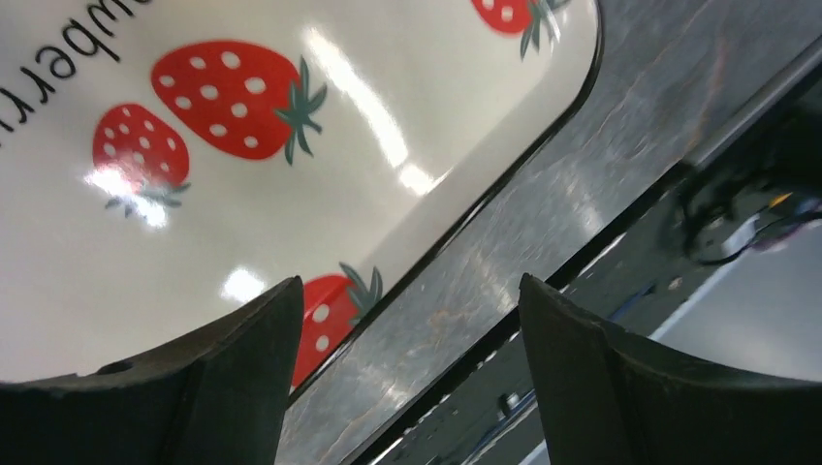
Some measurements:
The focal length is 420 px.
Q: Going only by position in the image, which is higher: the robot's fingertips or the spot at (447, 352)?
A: In the image, the robot's fingertips appear higher than the spot at (447, 352).
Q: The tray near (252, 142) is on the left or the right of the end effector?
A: The tray near (252, 142) lies to the gripper's left.
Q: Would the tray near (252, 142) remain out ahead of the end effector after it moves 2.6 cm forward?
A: Yes.
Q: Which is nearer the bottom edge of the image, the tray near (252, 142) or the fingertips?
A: The fingertips are closer to the bottom edge than the tray near (252, 142).
